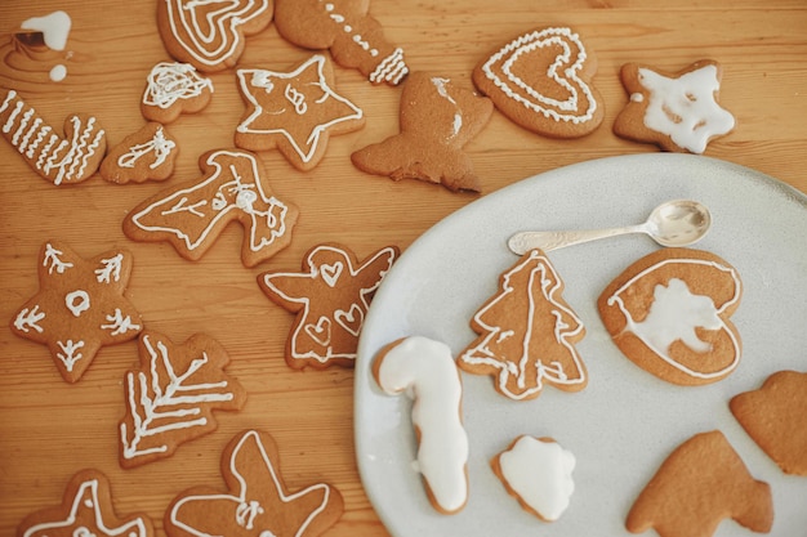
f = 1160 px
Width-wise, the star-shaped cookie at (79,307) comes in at 0.069 m.
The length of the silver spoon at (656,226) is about 0.118 m.
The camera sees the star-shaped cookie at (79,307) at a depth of 0.667 m.
